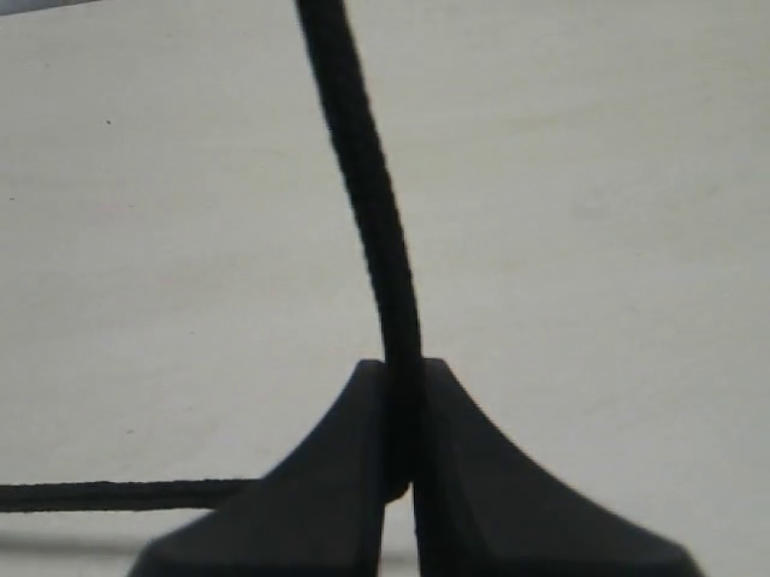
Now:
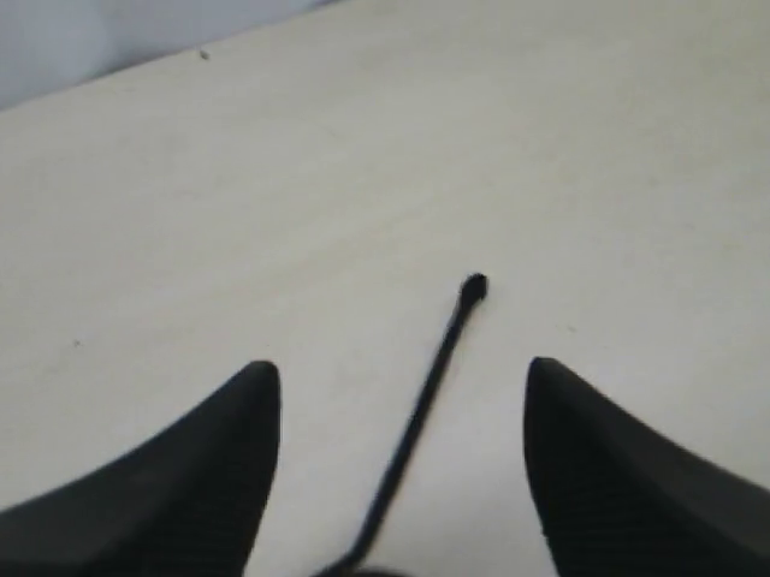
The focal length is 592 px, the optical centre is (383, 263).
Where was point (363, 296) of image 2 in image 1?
[573, 151]
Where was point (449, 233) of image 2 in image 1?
[669, 116]
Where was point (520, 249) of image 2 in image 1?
[742, 140]
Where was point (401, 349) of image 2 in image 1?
[601, 197]
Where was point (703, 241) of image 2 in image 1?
out of view
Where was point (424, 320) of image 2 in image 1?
[629, 179]
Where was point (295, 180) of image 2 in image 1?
[526, 55]
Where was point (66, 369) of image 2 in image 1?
[308, 155]
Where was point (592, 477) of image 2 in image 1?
on the gripper
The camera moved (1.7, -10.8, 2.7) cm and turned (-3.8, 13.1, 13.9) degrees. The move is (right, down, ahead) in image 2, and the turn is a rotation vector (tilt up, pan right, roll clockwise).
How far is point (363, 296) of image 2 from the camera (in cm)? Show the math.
Same point in image 1: (573, 151)
Lens distortion: small
With the camera's turn undone = (573, 151) rotated by (3.8, -13.1, -13.9) degrees = (399, 90)
Shift in y = 90 − 296 = -206 px
Pixels from centre = 90 − 263 = -173 px
Depth = (focal length × move down − pixels from centre × move ahead) / shift = (592 × (-10.8) − (-173) × 2.7) / (-206) = (-6393.6 − (-467.1)) / (-206) = -5926.5 / (-206) = 28.8 cm
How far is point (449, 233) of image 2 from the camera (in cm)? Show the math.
Same point in image 1: (669, 116)
Lens distortion: small
With the camera's turn undone = (669, 116) rotated by (3.8, -13.1, -13.9) degrees = (477, 40)
Shift in y = 40 − 233 = -193 px
Pixels from centre = 40 − 263 = -223 px
Depth = (focal length × move down − pixels from centre × move ahead) / shift = (592 × (-10.8) − (-223) × 2.7) / (-193) = (-6393.6 − (-602.1)) / (-193) = -5791.5 / (-193) = 30.0 cm
